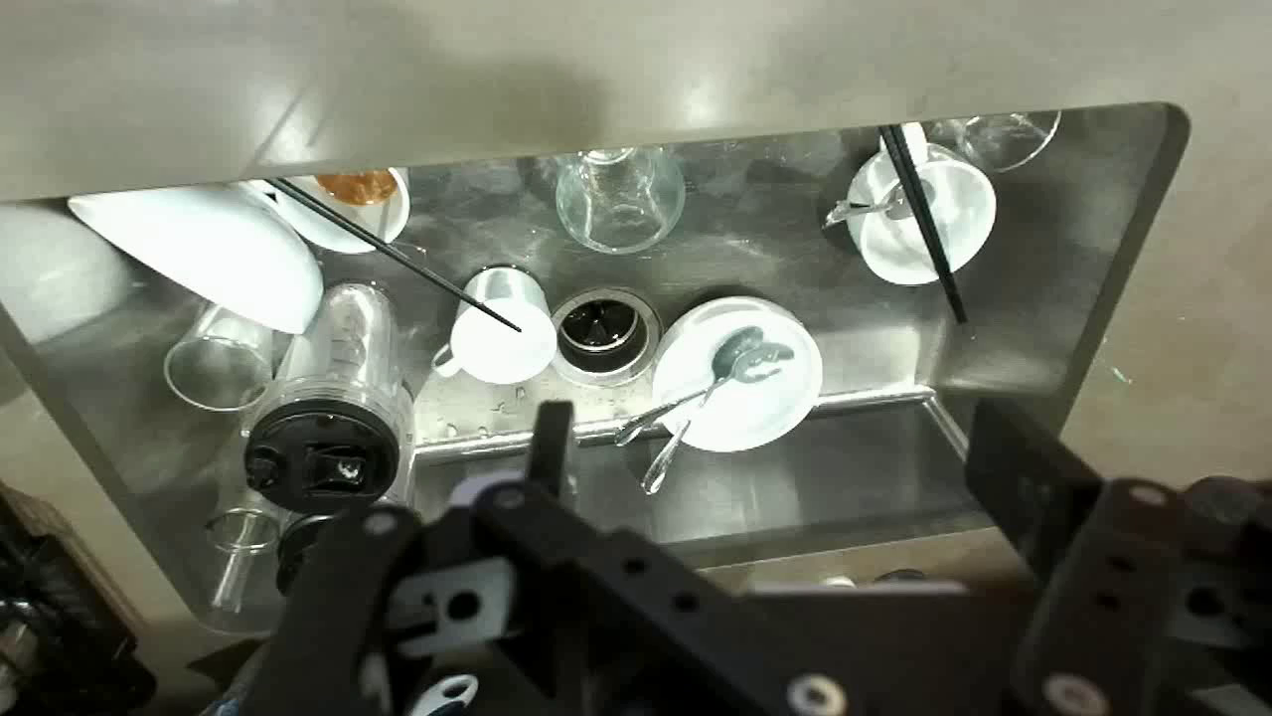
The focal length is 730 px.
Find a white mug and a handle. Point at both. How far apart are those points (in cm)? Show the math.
White mug: at (497, 354), depth: about 62.3 cm
Handle: at (448, 366), depth: about 63.4 cm
Offset across the image: about 4.6 cm
Depth offset = 63.4 - 62.3 = 1.1 cm
Distance = sqrt(offset across the image^2 + depth offset^2) = sqrt(4.6^2 + 1.1^2) = 4.7 cm
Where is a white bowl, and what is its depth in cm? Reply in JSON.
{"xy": [205, 232], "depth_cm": 45.6}
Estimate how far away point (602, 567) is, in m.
0.091
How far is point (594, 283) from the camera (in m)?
0.682
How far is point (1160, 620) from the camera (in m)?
0.083
